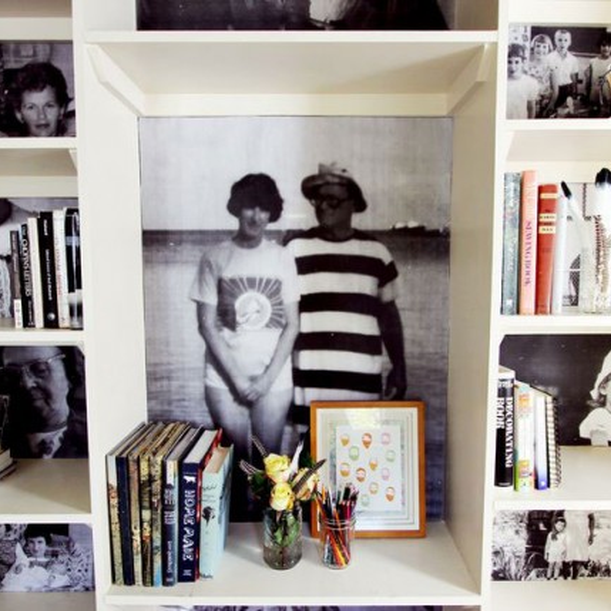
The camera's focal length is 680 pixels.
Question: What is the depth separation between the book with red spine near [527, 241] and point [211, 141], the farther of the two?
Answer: 0.7 feet

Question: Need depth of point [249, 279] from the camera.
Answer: 4.5 feet

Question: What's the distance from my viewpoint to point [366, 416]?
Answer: 4.4 feet

